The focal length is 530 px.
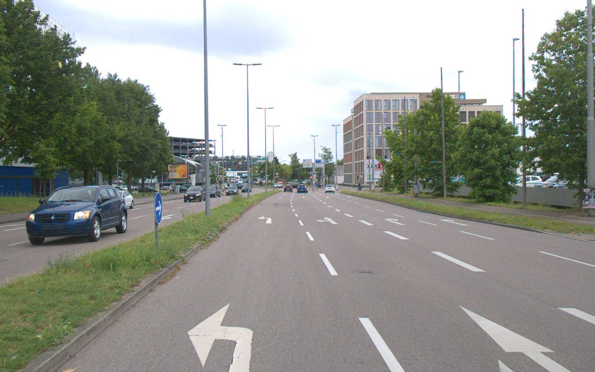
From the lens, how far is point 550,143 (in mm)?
26400

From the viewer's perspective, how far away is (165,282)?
27.1ft

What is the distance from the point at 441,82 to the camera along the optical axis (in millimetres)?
48181

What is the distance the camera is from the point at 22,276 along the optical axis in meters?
8.14

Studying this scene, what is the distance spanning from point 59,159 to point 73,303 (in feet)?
180

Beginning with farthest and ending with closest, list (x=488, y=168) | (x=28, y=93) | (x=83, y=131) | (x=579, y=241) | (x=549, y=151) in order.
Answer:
(x=83, y=131), (x=488, y=168), (x=28, y=93), (x=549, y=151), (x=579, y=241)

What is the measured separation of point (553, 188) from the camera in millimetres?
41375

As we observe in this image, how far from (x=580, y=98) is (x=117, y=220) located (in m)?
21.7

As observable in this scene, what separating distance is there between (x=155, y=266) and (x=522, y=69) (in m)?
29.2

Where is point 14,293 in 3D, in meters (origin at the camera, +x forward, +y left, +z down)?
(6.73, 3.55, 1.28)

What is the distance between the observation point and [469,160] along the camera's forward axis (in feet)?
132

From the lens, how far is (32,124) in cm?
3517

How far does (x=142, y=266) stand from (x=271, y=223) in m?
13.2

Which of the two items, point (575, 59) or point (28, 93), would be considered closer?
point (575, 59)

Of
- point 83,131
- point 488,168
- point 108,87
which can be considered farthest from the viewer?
point 108,87

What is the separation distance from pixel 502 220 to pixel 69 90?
3251cm

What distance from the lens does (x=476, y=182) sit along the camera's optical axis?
39640 millimetres

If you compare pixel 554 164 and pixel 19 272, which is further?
pixel 554 164

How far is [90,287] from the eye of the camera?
275 inches

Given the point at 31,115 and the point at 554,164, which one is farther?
the point at 31,115

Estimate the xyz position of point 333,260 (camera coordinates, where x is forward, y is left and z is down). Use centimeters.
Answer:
(1111, -75, 148)

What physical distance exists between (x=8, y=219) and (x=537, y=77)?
2946 cm

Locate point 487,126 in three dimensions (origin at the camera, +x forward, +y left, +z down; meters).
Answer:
(39.52, -14.12, -4.21)
